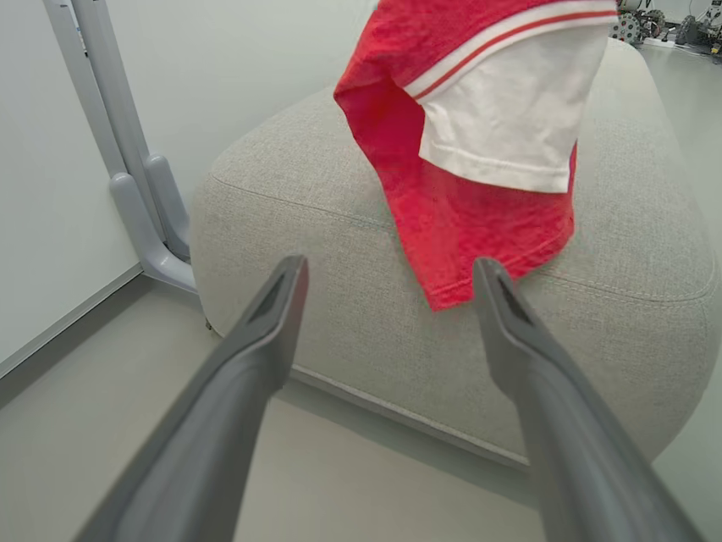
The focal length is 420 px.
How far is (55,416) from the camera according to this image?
59.6 cm

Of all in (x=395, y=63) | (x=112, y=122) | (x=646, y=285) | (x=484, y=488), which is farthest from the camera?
(x=112, y=122)

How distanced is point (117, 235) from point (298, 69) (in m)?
0.593

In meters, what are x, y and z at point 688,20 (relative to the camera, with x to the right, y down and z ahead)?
(2.171, -1.666, 2.523)

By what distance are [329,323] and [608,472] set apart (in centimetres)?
39.3

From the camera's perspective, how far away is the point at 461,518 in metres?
0.493

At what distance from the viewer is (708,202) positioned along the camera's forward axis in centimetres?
106.0

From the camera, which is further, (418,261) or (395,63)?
(418,261)

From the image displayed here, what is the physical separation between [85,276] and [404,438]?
1.828 ft

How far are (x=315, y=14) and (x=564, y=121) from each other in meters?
0.942

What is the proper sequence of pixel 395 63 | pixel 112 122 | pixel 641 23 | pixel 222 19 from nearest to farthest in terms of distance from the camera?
pixel 395 63 < pixel 112 122 < pixel 222 19 < pixel 641 23

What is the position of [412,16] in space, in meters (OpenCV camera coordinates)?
(0.034, -0.164, 0.262)

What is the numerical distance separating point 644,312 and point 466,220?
16.8cm

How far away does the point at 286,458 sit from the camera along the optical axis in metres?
0.554

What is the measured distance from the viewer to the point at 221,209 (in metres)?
0.467

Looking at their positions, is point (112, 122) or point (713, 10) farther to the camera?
point (713, 10)

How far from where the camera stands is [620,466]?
0.063m

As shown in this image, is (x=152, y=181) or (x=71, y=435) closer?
(x=71, y=435)

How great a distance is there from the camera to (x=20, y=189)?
0.546 m

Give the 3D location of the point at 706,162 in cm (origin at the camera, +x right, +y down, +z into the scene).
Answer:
(114.4, -36.2, 126.9)

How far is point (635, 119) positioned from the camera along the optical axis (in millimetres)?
538

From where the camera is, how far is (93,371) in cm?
65.7

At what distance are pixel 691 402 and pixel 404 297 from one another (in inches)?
10.88
